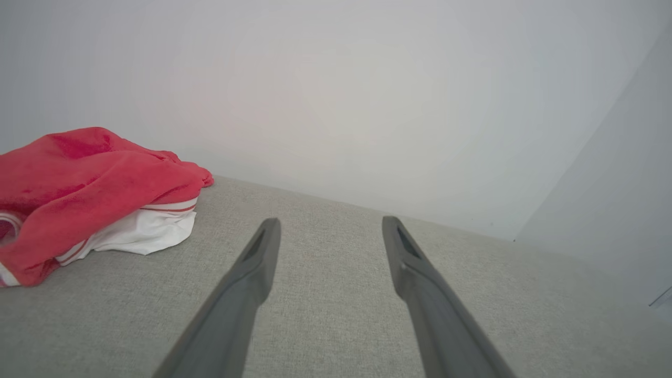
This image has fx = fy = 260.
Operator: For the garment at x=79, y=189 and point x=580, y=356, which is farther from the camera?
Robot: Point x=580, y=356
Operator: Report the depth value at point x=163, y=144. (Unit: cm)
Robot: 57.2 centimetres
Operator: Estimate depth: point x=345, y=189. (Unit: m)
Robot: 0.646 metres
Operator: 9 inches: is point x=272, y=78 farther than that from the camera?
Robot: Yes
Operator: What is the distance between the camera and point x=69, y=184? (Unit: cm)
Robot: 21.8 centimetres
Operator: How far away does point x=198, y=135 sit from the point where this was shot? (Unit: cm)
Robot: 56.5 centimetres
